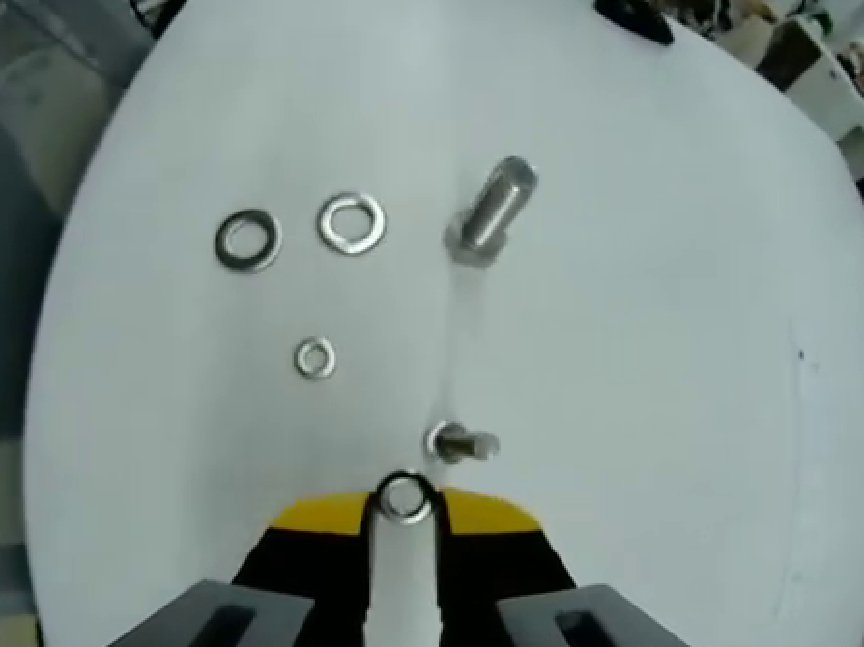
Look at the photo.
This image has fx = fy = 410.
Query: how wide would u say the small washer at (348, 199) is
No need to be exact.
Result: 4 cm
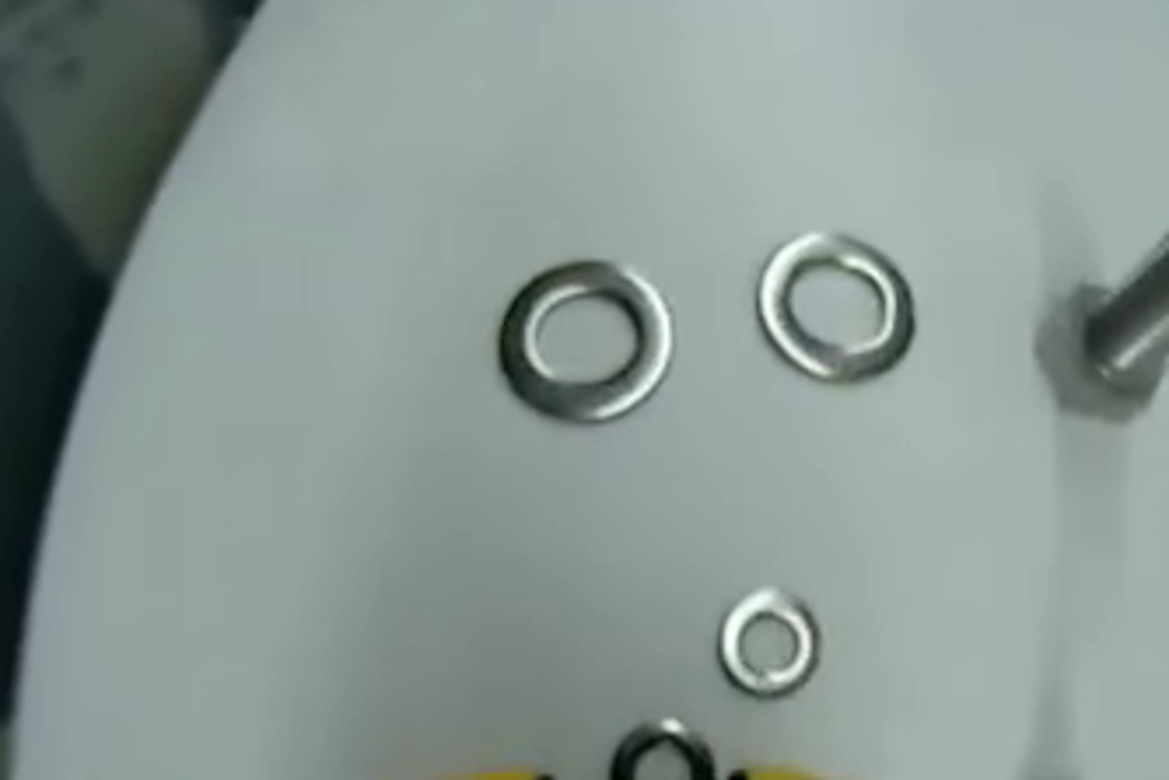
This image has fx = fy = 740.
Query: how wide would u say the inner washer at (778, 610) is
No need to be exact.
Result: 2 cm
